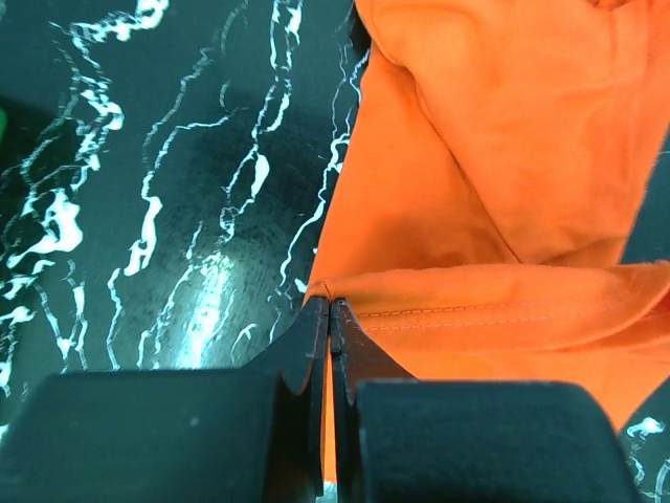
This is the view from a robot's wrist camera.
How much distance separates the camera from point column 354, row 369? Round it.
approximately 8 cm

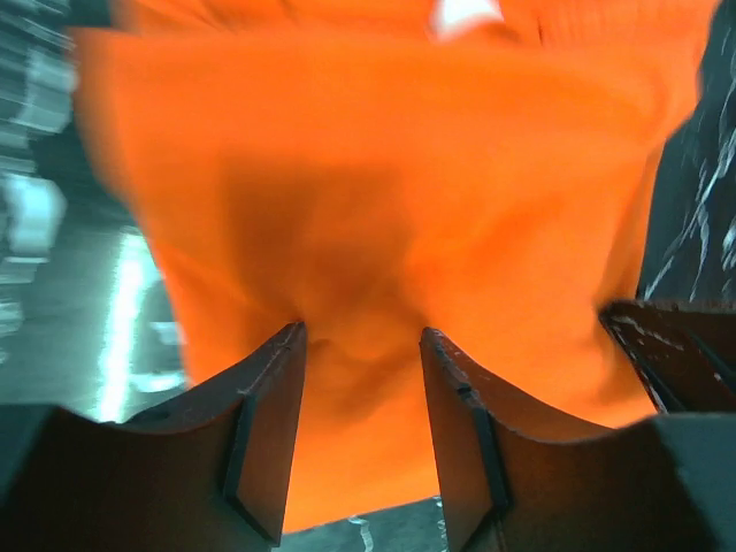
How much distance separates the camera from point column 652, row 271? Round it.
approximately 23 cm

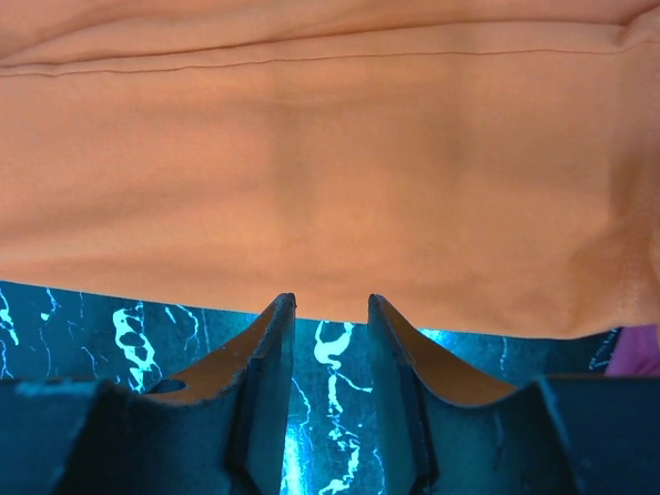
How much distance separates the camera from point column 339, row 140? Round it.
approximately 22 cm

